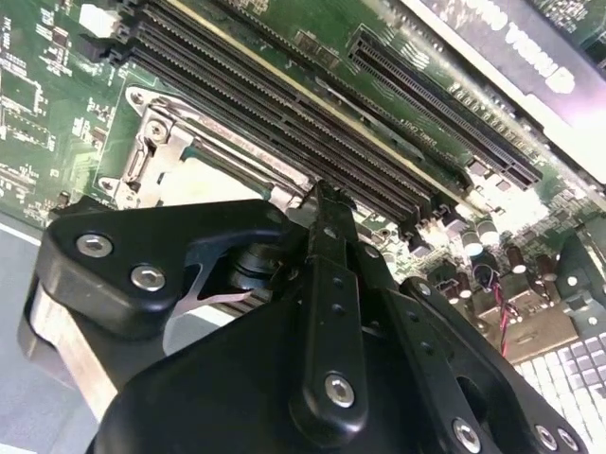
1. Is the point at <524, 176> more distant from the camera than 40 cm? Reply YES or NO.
NO
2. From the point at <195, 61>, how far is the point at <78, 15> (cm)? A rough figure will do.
4 cm
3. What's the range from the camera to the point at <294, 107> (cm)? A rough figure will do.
14 cm
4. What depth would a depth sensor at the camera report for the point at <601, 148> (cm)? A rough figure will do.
7 cm
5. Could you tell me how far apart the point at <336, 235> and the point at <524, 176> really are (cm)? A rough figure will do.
8 cm
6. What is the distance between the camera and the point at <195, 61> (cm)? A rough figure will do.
14 cm
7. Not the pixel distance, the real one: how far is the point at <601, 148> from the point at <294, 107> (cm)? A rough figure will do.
10 cm
